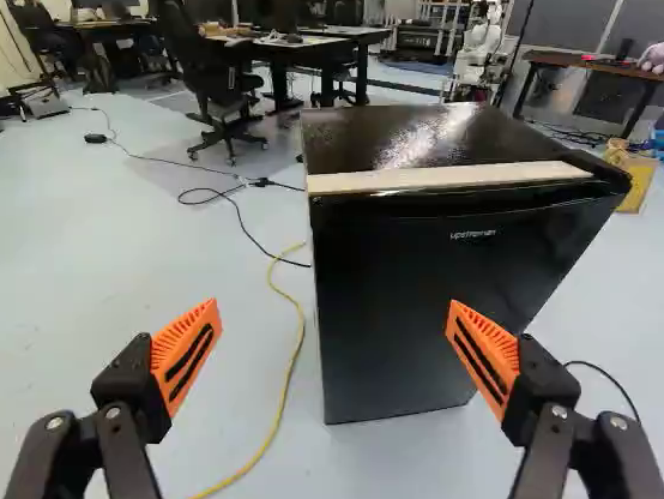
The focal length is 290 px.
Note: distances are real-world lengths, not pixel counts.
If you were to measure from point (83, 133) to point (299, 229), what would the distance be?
274.9 centimetres

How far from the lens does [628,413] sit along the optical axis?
881 millimetres

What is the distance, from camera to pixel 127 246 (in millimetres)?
1498

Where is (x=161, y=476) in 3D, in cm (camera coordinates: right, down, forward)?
(-46.8, 62.4, 77.3)

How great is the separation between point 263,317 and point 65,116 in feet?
12.806

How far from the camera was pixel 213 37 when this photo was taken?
1.729 m

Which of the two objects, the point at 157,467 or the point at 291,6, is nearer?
the point at 157,467

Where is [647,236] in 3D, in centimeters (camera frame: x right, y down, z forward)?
(179.3, -7.0, 155.2)

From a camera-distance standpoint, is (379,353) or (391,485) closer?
(379,353)

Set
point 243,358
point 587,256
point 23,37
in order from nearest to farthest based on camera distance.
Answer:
point 243,358 < point 587,256 < point 23,37

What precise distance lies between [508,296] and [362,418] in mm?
584

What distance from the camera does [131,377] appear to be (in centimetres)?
11.3

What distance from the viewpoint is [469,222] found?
15.76 inches

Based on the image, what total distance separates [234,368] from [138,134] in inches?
107.83

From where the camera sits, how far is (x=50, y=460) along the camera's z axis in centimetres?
8.8

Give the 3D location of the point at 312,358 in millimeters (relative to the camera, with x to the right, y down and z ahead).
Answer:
(-70, 395, 1033)

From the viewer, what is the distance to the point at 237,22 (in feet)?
7.385

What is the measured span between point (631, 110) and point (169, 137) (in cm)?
414.1

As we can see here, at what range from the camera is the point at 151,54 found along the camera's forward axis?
4316 millimetres

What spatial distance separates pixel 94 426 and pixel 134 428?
18 millimetres

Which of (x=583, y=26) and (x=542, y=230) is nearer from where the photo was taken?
(x=542, y=230)

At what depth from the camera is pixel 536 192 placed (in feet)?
1.298

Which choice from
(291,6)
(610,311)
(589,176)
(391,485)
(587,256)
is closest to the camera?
(589,176)
